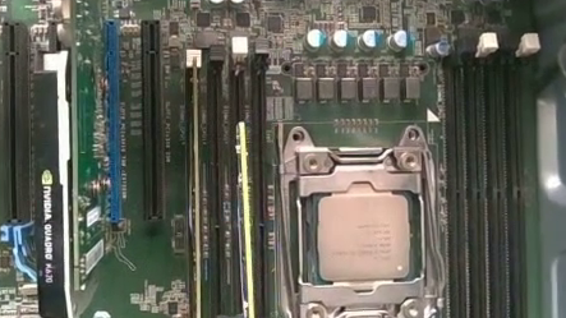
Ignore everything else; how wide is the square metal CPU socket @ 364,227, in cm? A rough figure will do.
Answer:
4 centimeters
